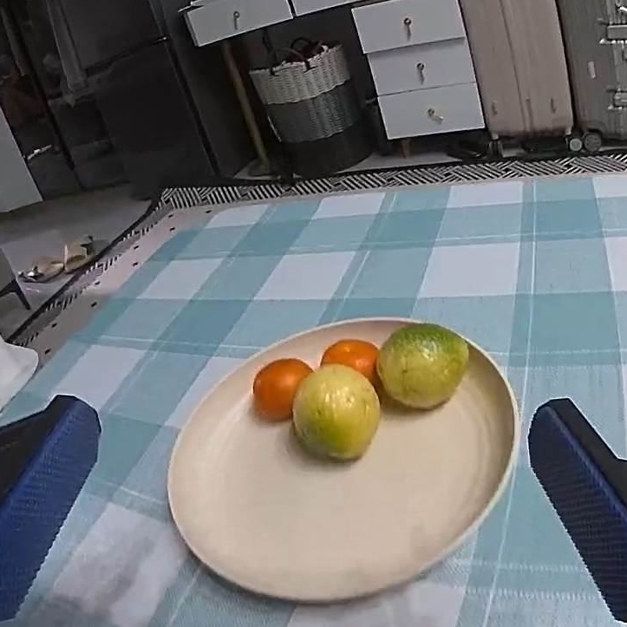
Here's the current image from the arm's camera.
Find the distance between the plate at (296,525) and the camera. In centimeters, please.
26.2 centimeters.
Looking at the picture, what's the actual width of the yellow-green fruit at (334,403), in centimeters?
4.8 centimeters.
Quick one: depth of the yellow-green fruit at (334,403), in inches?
10.8 inches.
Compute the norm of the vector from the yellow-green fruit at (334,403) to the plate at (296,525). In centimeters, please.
7.1 centimeters.
